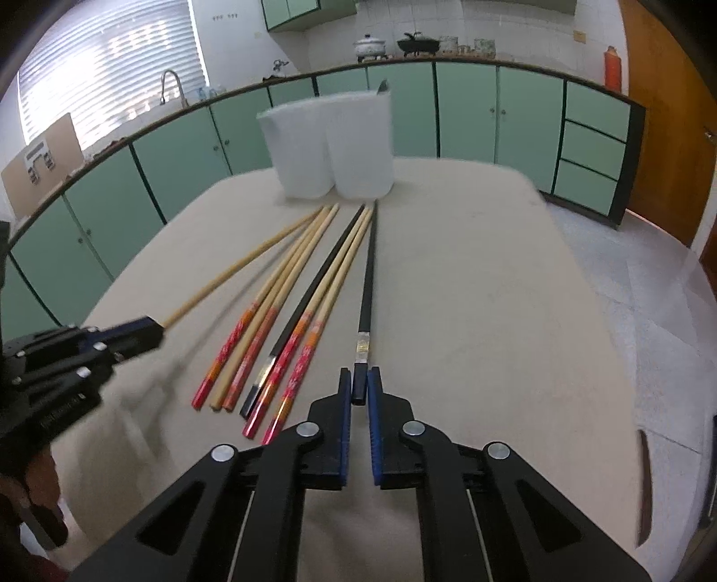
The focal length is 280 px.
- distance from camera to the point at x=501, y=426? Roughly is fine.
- 117 millimeters
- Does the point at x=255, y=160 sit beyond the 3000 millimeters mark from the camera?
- no
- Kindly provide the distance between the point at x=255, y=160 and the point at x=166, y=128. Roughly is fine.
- 640 millimeters
